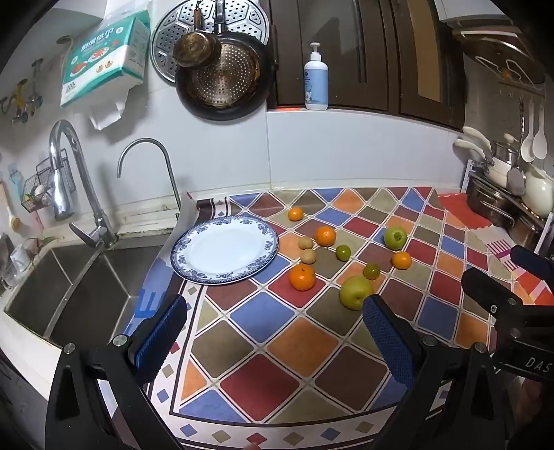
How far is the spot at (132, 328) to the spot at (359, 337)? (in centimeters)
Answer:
about 35.3 cm
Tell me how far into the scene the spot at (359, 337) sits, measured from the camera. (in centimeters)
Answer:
about 24.3 cm
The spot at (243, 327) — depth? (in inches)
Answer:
about 10.7 in
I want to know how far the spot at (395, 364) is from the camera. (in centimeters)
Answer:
about 6.4 cm
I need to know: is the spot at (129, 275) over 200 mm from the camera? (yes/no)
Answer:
yes
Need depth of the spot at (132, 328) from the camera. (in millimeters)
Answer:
about 275 mm
